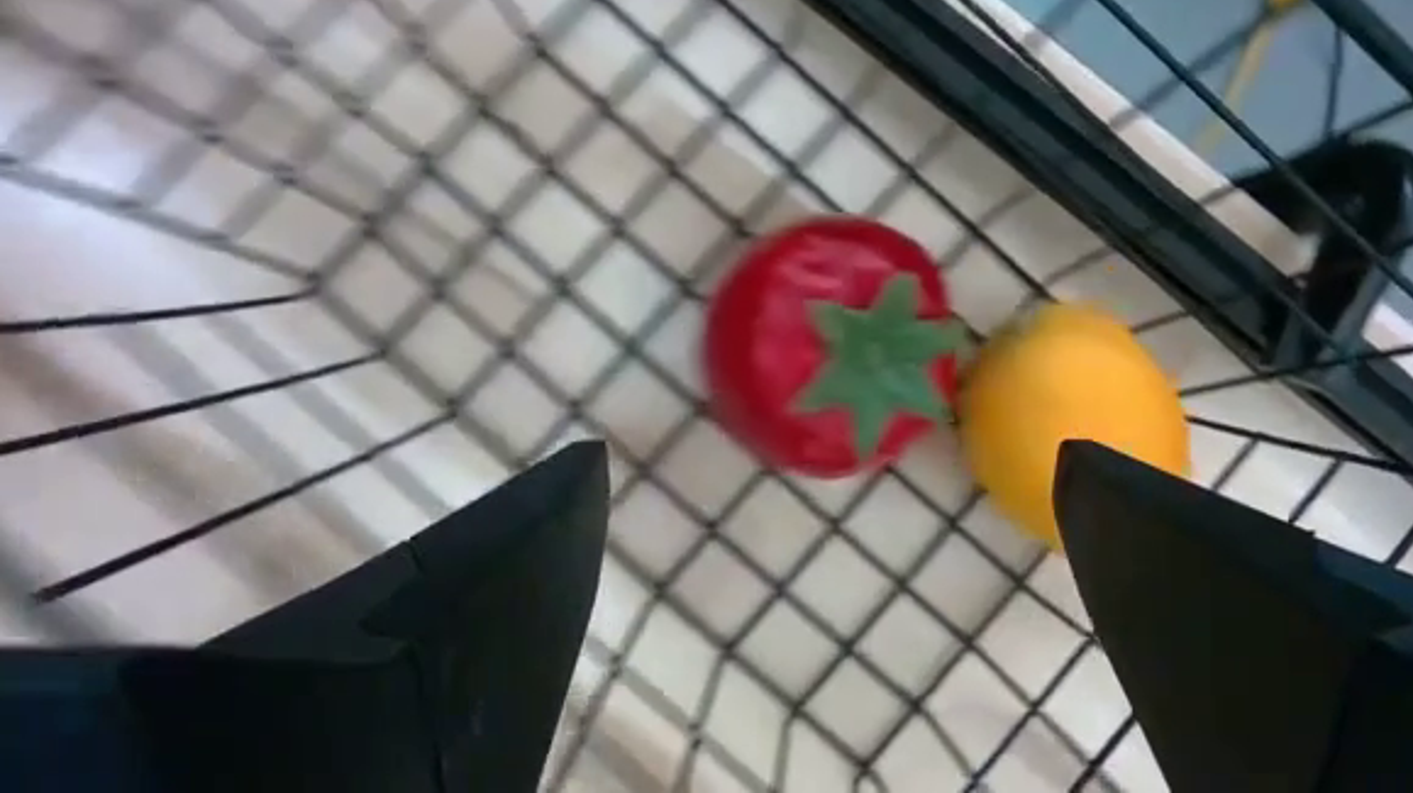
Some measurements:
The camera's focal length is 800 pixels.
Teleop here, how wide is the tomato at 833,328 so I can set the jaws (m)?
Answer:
Approx. 0.064 m.
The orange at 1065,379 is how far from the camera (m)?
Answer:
Approx. 0.201 m.
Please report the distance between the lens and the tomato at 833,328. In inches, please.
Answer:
Approx. 7.4 in.
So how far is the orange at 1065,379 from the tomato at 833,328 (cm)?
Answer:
Approx. 6.3 cm.
